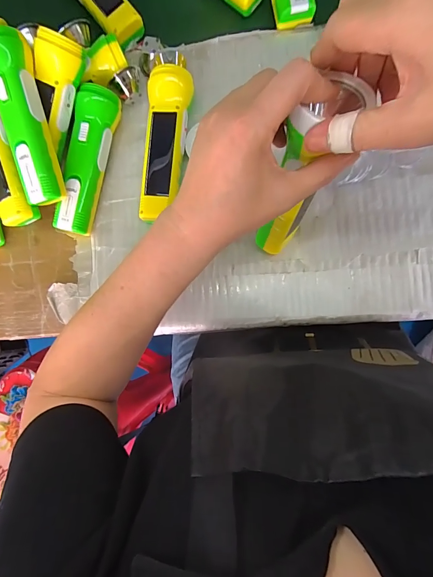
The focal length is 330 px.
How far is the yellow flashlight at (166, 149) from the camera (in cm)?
37.0
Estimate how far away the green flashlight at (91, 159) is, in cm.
38.4
